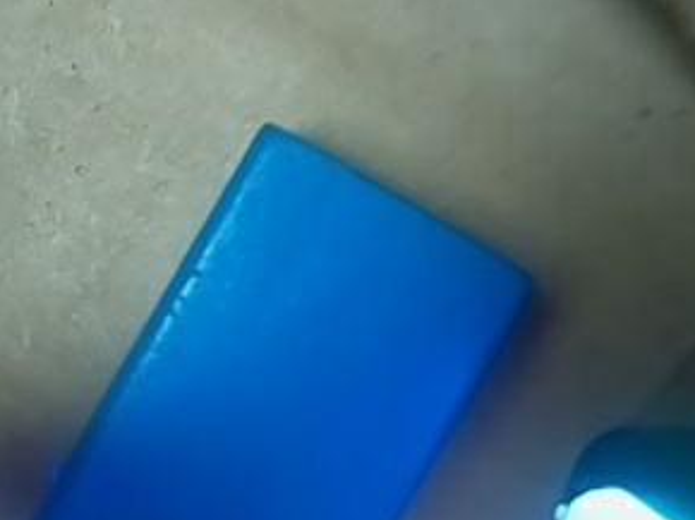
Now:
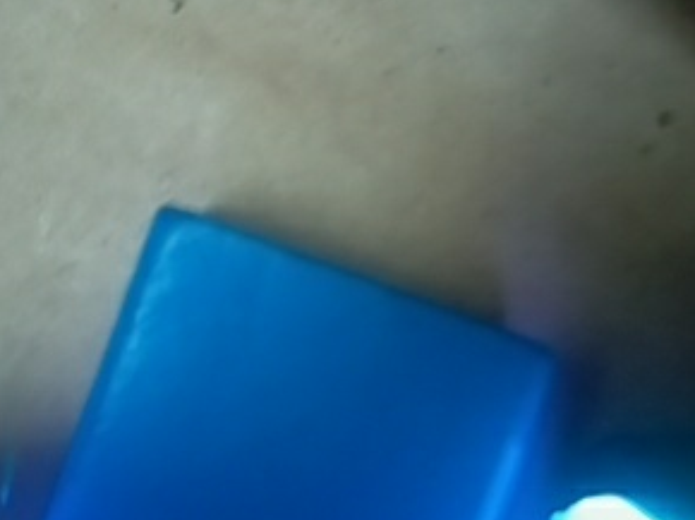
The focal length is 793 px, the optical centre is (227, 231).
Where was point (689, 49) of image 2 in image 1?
[666, 62]
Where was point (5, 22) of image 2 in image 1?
out of view
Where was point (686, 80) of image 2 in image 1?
[662, 85]
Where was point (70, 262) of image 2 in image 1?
[167, 178]
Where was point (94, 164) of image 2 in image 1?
[194, 102]
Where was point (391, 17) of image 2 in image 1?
[442, 13]
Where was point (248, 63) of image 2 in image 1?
[326, 36]
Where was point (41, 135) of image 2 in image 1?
[154, 75]
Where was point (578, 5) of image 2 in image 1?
[586, 19]
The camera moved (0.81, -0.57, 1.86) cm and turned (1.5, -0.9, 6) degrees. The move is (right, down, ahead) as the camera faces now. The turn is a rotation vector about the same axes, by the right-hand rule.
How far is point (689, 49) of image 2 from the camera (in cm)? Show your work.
Same point in image 1: (666, 62)
Lens distortion: too large to triangulate
Estimated depth ≈ 6.0 cm
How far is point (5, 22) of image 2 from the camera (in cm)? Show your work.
Same point in image 1: out of view, so can't triangulate
Estimated depth ≈ 7.1 cm
